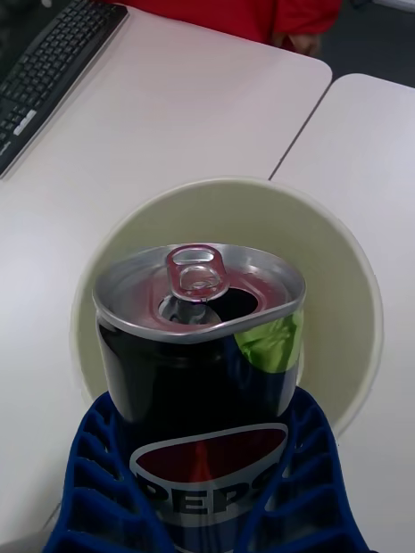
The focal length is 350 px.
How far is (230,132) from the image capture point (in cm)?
56.3

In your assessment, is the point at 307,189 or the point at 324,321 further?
the point at 307,189

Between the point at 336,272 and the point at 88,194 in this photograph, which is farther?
the point at 88,194

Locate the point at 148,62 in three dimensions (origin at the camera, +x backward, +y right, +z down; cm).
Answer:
(-64.9, -11.0, -39.9)

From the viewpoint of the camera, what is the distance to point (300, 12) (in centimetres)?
61.9

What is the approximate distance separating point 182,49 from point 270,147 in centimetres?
28.7

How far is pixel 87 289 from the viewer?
0.834 feet

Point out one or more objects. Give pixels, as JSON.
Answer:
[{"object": "small dark drink can", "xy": [203, 346]}]

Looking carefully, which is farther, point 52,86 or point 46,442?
point 52,86

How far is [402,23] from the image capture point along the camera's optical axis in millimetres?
1600

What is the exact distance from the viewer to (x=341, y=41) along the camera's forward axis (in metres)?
1.632

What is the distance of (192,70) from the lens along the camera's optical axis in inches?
24.59

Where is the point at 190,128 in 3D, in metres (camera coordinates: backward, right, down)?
(-0.579, -0.028, -0.245)

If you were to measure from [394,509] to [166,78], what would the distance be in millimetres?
710

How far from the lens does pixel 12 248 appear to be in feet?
1.820

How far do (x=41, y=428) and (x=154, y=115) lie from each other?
0.513 m

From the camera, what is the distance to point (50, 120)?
635mm

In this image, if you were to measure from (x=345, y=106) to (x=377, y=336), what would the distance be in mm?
467
